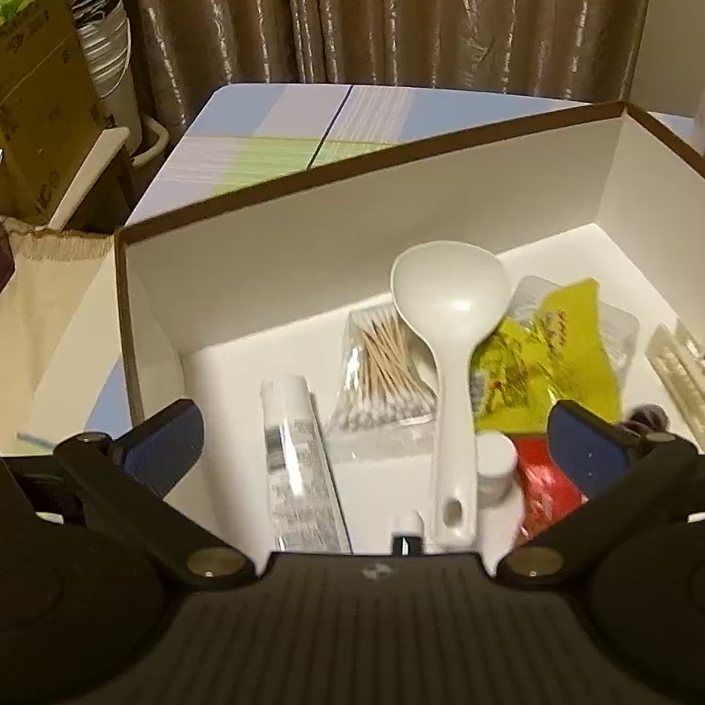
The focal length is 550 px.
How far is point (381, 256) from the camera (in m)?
0.356
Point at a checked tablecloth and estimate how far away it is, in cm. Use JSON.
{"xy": [278, 129], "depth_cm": 54.1}
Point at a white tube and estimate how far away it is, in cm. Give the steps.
Position in the image: (299, 466)
Opposite edges: (268, 473), (328, 461)
Size in pixels = √((328 − 268)² + (473 − 461)²) = 61 px
Actual size ≈ 3.3 cm
Distance = focal length × actual size ÷ size in pixels = 550 × 3.3 ÷ 61 = 29.8 cm
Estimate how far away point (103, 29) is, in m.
1.078
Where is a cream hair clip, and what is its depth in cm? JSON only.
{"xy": [698, 371], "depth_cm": 30.0}
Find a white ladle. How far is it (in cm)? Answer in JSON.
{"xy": [450, 306], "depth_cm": 32.4}
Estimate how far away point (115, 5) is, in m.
1.085
